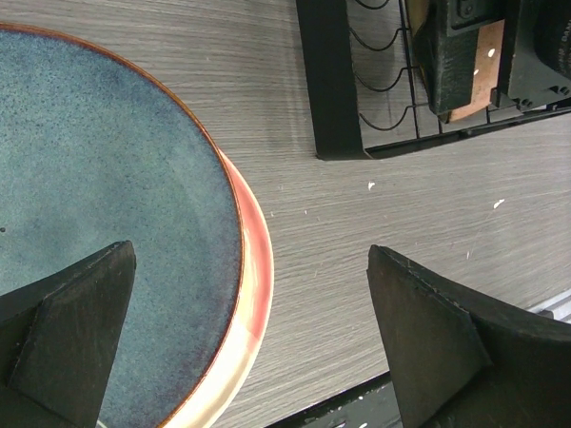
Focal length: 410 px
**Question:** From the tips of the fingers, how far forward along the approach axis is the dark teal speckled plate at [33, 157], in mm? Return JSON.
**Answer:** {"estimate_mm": 59}

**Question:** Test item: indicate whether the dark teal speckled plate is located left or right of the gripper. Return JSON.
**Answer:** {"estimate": "left"}

